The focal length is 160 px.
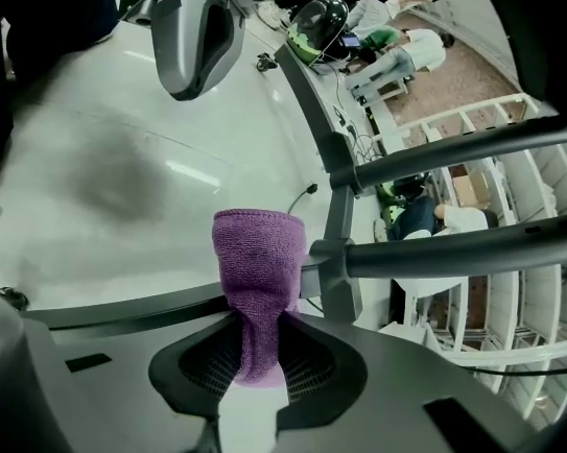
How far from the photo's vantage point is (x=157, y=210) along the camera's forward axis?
169 millimetres

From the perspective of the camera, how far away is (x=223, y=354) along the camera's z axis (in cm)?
6.6

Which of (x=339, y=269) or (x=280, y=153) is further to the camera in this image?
(x=280, y=153)

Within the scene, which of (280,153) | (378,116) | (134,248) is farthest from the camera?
(378,116)

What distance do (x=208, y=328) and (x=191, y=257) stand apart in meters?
0.158

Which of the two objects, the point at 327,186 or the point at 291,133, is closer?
the point at 291,133

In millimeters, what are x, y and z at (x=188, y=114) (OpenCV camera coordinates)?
(-159, -199, 211)

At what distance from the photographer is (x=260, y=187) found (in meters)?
0.306

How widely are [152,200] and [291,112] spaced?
19.01 inches

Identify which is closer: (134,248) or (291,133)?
(134,248)

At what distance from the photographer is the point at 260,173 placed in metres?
0.312

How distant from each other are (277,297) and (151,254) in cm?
17.4

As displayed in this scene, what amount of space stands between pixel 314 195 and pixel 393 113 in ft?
9.218

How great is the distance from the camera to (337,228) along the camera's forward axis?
275mm

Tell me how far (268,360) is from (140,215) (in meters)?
0.212

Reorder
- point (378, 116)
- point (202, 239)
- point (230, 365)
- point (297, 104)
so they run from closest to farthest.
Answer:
point (230, 365) < point (202, 239) < point (297, 104) < point (378, 116)

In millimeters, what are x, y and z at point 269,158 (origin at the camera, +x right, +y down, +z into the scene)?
(-29, -155, 341)

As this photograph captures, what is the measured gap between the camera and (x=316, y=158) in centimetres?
49.9

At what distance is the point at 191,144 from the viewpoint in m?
0.213

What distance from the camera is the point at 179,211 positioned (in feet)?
0.626

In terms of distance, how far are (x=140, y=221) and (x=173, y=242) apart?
52 millimetres

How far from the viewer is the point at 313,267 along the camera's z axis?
0.163m

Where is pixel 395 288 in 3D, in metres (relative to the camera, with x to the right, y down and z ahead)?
(1.088, 0.583, 1.318)
